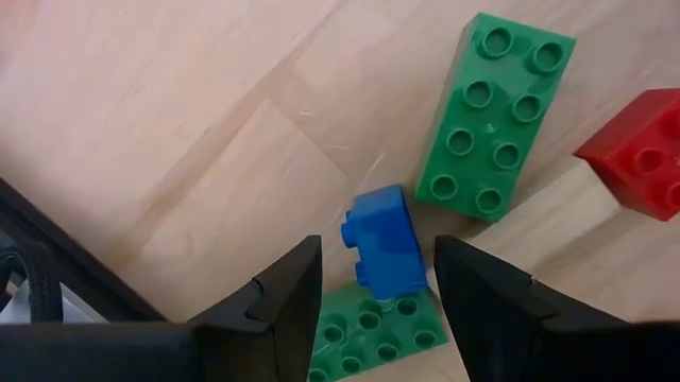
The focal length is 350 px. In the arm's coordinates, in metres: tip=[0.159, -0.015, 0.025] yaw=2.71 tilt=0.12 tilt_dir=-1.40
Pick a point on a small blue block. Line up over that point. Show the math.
Small blue block: pixel (385, 246)
Going straight down, the gripper lands at: (374, 245)
Gap right in the image ≈ 0.004 m
Gap up in the image ≈ -0.001 m
Image right, in the arm's axes = (cos(yaw), sin(yaw)) = (cos(2.71), sin(2.71)) = (-0.908, 0.418)
Image up, in the arm's axes = (-sin(yaw), cos(yaw)) = (-0.418, -0.908)
Move = gap right × image right + gap up × image up = 0.004 × (-0.908, 0.418) + (-0.001) × (-0.418, -0.908) = (-0.003, 0.003) m
New position = tip + move = (0.159, -0.015) + (-0.003, 0.003) = (0.156, -0.012) m
Distance to move = √((-0.003)² + 0.003²) = 0.004 m
Lined up to begin with (within 0.02 m)? 0.004 < 0.02, so yes
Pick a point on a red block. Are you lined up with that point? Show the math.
Red block: pixel (643, 154)
Going straight down, the gripper lands at: (374, 245)
Gap right in the image ≈ 0.086 m
Gap up in the image ≈ 0.030 m
Image right, in the arm's axes = (cos(yaw), sin(yaw)) = (cos(2.71), sin(2.71)) = (-0.908, 0.418)
Image up, in the arm's axes = (-sin(yaw), cos(yaw)) = (-0.418, -0.908)
Move = gap right × image right + gap up × image up = 0.086 × (-0.908, 0.418) + 0.030 × (-0.418, -0.908) = (-0.091, 0.009) m
New position = tip + move = (0.159, -0.015) + (-0.091, 0.009) = (0.068, -0.006) m
Distance to move = √((-0.091)² + 0.009²) = 0.091 m
Lined up (within 0.02 m)? 0.091 ≥ 0.02, so no
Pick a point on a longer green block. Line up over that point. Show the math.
Longer green block: pixel (497, 117)
Going straight down, the gripper lands at: (374, 245)
Gap right in the image ≈ 0.040 m
Gap up in the image ≈ 0.042 m
Image right, in the arm's axes = (cos(yaw), sin(yaw)) = (cos(2.71), sin(2.71)) = (-0.908, 0.418)
Image up, in the arm's axes = (-sin(yaw), cos(yaw)) = (-0.418, -0.908)
Move = gap right × image right + gap up × image up = 0.040 × (-0.908, 0.418) + 0.042 × (-0.418, -0.908) = (-0.054, -0.021) m
New position = tip + move = (0.159, -0.015) + (-0.054, -0.021) = (0.105, -0.036) m
Distance to move = √((-0.054)² + (-0.021)²) = 0.058 m
Lined up to begin with (within 0.02 m)? 0.058 ≥ 0.02, so no
